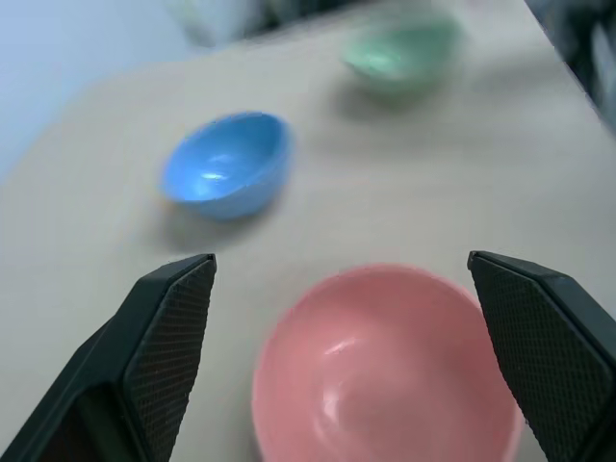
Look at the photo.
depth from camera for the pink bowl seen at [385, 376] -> The camera is 0.238 m from the pink bowl seen at [385, 376].
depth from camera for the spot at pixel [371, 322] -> The camera is 0.253 m from the spot at pixel [371, 322].
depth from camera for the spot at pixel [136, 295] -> The camera is 0.072 m from the spot at pixel [136, 295].
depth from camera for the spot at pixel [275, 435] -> The camera is 0.205 m from the spot at pixel [275, 435].
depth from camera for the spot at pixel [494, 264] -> The camera is 0.090 m from the spot at pixel [494, 264].
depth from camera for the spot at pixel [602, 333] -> The camera is 0.062 m from the spot at pixel [602, 333].
